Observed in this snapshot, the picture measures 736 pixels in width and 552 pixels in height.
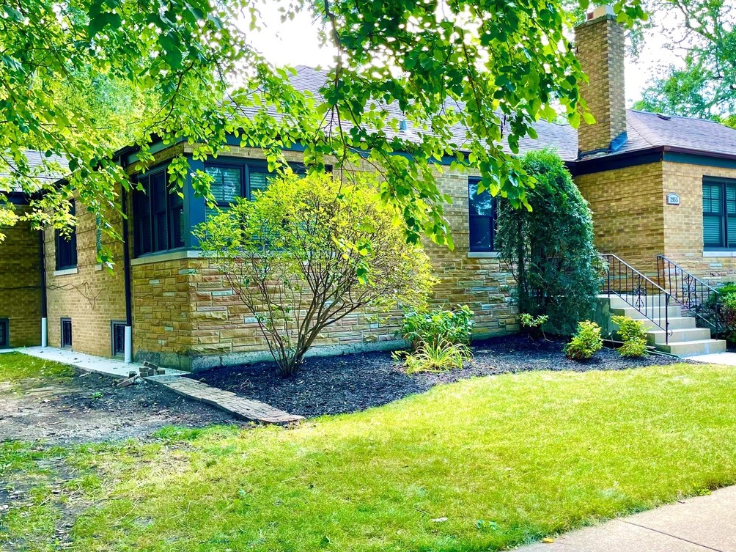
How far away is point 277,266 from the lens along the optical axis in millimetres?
9908

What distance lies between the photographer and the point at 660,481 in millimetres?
4901

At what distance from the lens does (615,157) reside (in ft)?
49.0

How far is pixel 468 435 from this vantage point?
6530 mm

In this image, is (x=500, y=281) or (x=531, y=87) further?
(x=500, y=281)

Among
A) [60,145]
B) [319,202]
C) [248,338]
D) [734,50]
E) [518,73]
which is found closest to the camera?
[518,73]

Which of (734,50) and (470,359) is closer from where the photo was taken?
(470,359)

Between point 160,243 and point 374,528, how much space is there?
9.28 m

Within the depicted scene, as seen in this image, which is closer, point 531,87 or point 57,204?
point 531,87

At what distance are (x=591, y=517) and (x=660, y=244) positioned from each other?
11.2 metres

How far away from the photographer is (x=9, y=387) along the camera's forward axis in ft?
37.6

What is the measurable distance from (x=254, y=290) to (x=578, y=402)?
5.25m

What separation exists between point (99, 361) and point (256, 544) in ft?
37.0

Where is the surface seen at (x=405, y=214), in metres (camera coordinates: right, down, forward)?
(0.30, -0.47, 5.36)

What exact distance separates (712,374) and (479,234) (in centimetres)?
569

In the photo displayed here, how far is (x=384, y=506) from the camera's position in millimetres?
4638

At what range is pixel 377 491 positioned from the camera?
4969mm

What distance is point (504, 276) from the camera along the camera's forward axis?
1404cm

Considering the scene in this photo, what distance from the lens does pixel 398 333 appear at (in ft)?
41.9

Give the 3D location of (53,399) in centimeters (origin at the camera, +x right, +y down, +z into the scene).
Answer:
(-437, 172, 998)

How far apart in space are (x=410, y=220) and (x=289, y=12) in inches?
151

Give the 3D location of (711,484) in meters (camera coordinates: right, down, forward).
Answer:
(2.50, 1.52, 4.90)

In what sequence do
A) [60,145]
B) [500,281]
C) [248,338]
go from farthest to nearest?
[500,281]
[248,338]
[60,145]
